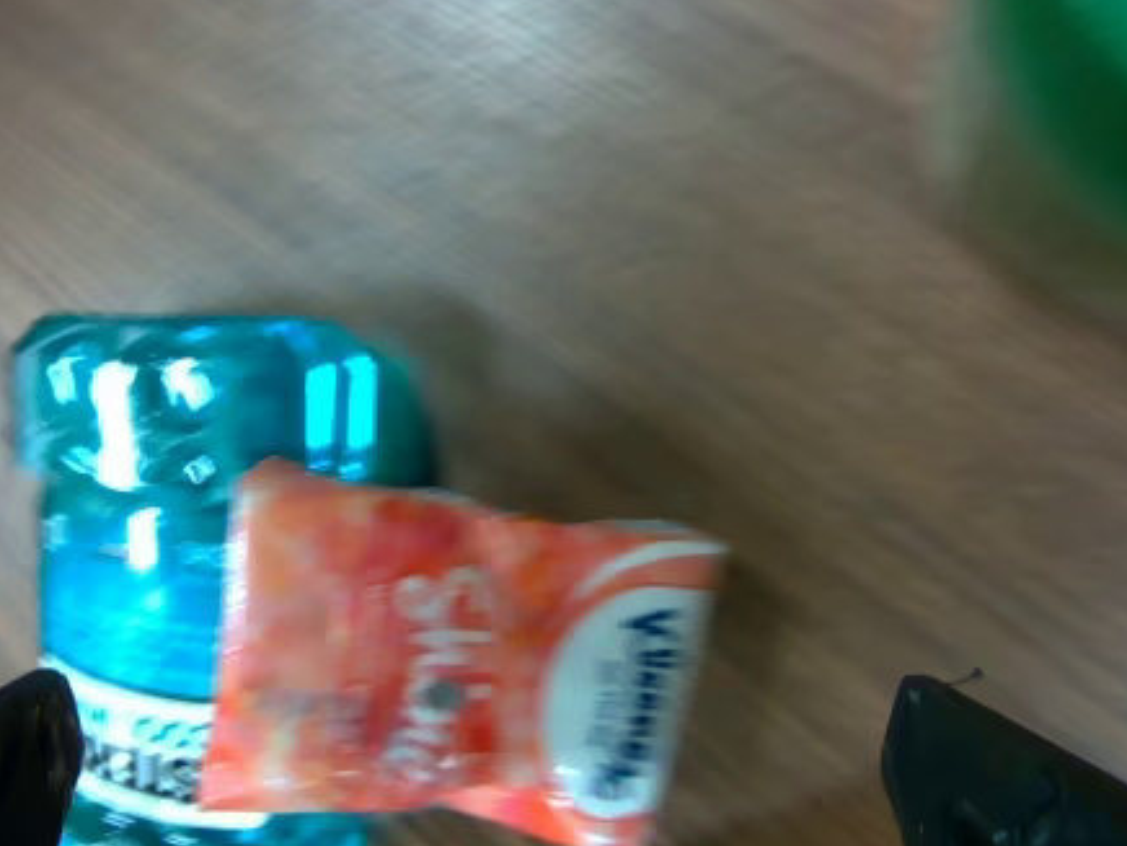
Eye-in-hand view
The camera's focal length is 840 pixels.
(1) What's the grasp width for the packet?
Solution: 4.3 centimeters
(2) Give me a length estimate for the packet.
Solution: 6.7 centimeters
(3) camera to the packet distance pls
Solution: 11.9 centimeters
